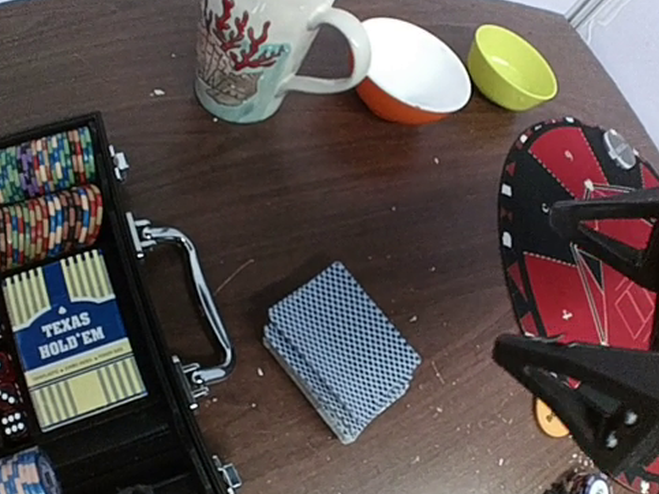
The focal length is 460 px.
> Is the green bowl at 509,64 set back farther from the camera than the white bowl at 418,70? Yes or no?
Yes
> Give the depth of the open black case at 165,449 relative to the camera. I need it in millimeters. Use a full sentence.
In this image, the depth of the open black case at 165,449 is roughly 223 millimeters.
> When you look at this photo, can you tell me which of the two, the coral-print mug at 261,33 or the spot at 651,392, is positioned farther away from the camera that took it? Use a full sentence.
Between the coral-print mug at 261,33 and the spot at 651,392, the one lying at greater depth is the coral-print mug at 261,33.
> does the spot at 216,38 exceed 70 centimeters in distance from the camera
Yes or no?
No
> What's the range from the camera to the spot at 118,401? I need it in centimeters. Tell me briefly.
The spot at 118,401 is at a depth of 22.2 centimeters.
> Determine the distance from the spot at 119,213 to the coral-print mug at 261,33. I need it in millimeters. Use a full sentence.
The real-world distance between the spot at 119,213 and the coral-print mug at 261,33 is approximately 142 millimeters.
